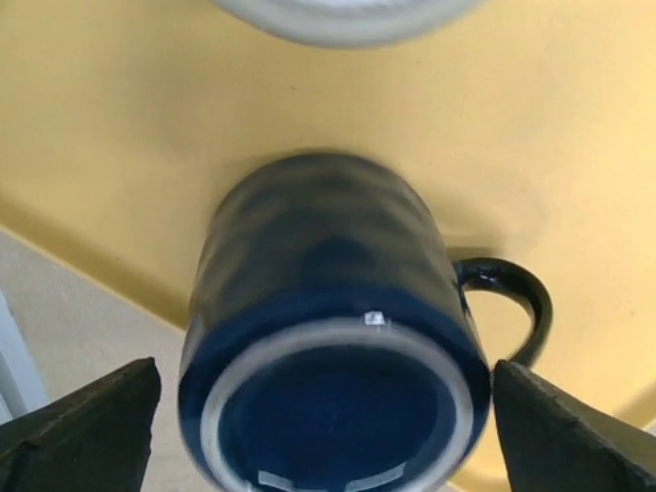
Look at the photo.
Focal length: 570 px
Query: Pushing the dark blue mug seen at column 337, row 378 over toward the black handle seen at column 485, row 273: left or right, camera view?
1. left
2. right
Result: 2.
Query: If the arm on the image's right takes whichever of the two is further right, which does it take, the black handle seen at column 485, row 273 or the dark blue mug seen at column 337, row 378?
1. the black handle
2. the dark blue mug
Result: 1.
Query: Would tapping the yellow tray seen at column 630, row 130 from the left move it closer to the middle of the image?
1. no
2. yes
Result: 1.
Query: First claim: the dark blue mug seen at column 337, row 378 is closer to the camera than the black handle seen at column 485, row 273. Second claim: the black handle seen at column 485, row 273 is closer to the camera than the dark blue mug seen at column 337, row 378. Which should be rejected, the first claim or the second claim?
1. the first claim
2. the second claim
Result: 2.
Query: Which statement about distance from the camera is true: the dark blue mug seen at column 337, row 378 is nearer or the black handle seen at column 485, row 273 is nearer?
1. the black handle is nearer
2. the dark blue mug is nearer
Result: 2.
